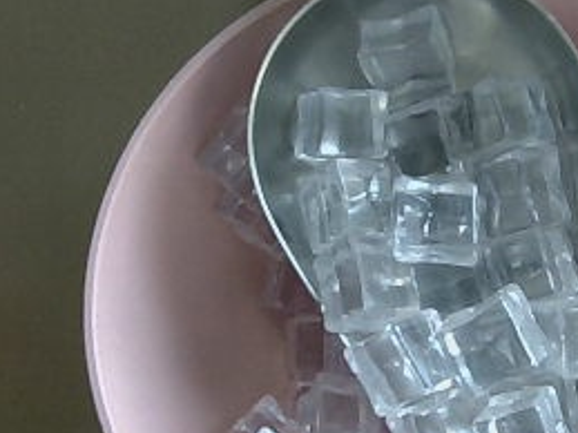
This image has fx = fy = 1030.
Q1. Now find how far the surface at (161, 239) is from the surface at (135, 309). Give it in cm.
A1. 2.4 cm

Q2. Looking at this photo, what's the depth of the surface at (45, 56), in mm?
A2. 428 mm

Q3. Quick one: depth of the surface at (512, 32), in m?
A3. 0.285 m

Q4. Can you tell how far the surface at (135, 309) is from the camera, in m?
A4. 0.314 m

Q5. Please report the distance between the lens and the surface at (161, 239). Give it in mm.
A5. 324 mm

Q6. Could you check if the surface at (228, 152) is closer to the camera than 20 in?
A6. yes

